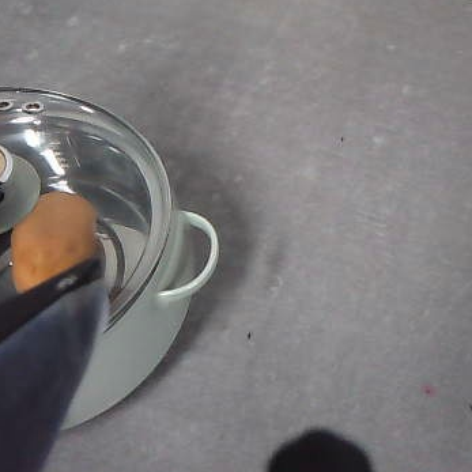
Which way is the pot @ <138, 354> from the hand, and how far along each of the hand's axes? A rough figure will do. Reply in plain English.
Answer: 125 mm to the left, 227 mm down and 253 mm forward to get there.
How much further along its pointing direction must the tool tip go to reach the level of the orange-brown potato @ <52, 237>? A rough figure will do. Reply in plain English.
Answer: Close to 296 mm.
The gripper must shift which way to line up with the lid @ <83, 151>, left or right? Reply in plain English.
Answer: Pretty sure it's left.
